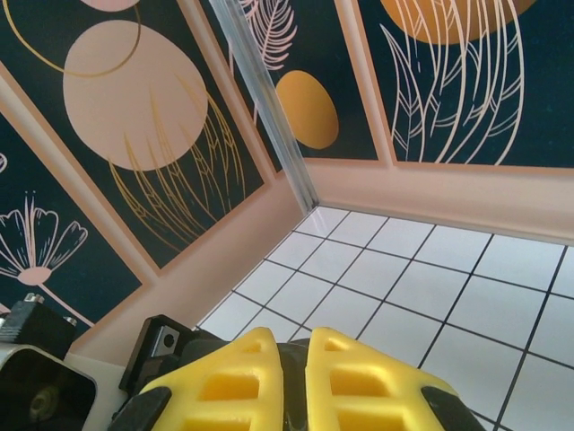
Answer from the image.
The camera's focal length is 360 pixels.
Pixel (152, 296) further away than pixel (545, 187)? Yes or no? yes
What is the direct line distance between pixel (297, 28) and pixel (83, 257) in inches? approximately 21.9 in
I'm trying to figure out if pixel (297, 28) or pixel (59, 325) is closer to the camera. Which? pixel (59, 325)
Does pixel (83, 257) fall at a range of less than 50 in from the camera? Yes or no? yes
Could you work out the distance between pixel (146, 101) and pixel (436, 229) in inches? approximately 23.0 in
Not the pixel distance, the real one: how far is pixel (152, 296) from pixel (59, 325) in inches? approximately 24.2 in
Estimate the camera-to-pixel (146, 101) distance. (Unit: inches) approximately 25.3 in
